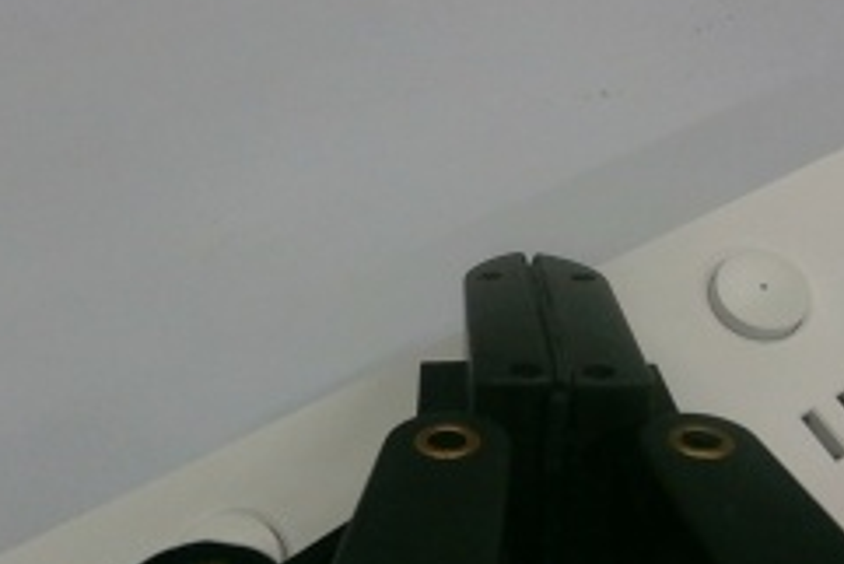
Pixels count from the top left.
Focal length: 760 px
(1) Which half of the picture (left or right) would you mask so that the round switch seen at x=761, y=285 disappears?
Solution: right
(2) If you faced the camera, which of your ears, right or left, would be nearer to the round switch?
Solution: left
